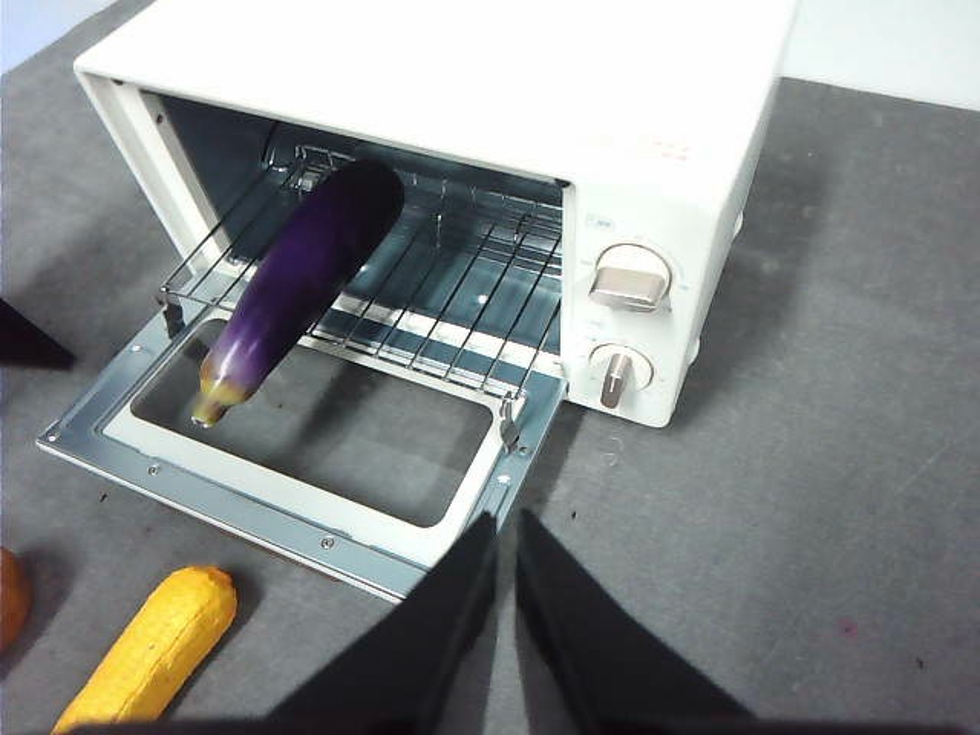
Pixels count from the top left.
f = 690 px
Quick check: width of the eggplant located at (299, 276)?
1.9 inches
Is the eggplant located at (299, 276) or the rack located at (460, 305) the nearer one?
the eggplant
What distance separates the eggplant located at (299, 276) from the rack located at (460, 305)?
5.0 inches
